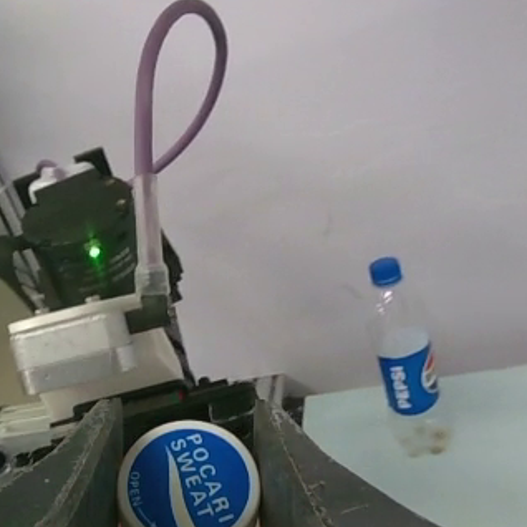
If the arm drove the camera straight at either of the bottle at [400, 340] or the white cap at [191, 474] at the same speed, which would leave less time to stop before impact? the white cap
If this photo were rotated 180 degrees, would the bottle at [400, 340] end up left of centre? yes
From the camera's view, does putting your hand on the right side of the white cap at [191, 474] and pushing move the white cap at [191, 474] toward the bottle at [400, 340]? no
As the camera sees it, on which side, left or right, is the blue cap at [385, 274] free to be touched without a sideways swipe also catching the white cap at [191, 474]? right
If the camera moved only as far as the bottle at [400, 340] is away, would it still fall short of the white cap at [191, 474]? no
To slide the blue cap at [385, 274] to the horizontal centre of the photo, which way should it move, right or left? left
